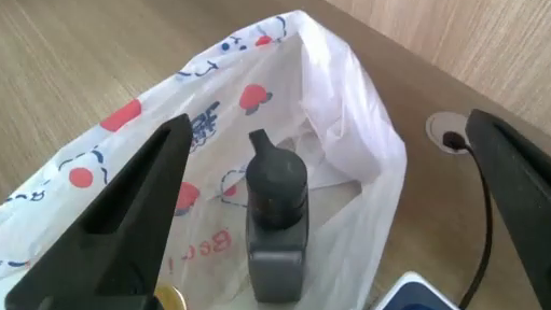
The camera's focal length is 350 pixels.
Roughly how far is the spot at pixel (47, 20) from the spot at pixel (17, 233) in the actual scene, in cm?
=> 42.1
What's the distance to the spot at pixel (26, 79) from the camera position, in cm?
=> 40.3
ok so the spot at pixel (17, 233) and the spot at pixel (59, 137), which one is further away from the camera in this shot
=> spot at pixel (59, 137)
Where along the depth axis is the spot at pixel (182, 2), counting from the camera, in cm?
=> 51.3
